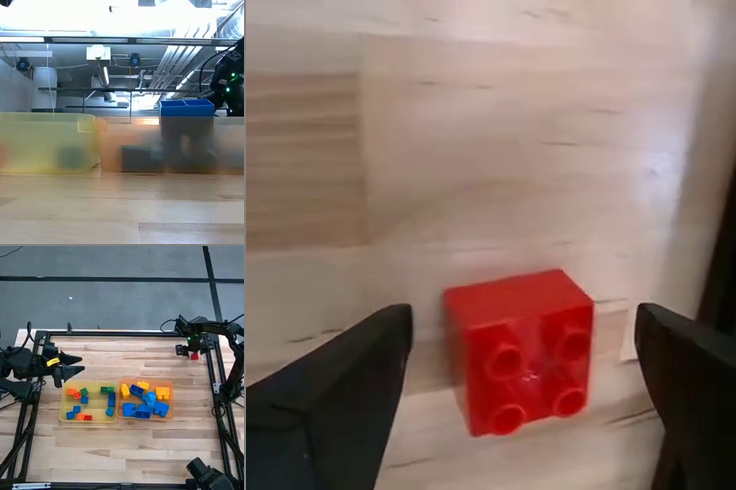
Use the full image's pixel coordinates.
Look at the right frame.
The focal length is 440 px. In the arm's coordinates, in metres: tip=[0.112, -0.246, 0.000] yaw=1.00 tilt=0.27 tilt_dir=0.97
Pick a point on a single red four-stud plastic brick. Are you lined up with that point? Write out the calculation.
Single red four-stud plastic brick: at (520, 349)
Spot straight below the gripper: (528, 321)
Gap right in the image ≈ -0.006 m
Gap up in the image ≈ 0.000 m
Image right, in the arm's axes = (cos(yaw), sin(yaw)) = (cos(1.00), sin(1.00)) = (0.540, 0.841)
Image up, in the arm's axes = (-sin(yaw), cos(yaw)) = (-0.841, 0.540)
Move = gap right · image right + gap up · image up = -0.006 · (0.540, 0.841) + 0.000 · (-0.841, 0.540) = (-0.003, -0.005) m
Target = tip + move = (0.112, -0.246) + (-0.003, -0.005) = (0.109, -0.251) m
Distance to move = √((-0.003)² + (-0.005)²) = 0.006 m
Lined up (within 0.02 m)? 0.006 < 0.02, so yes
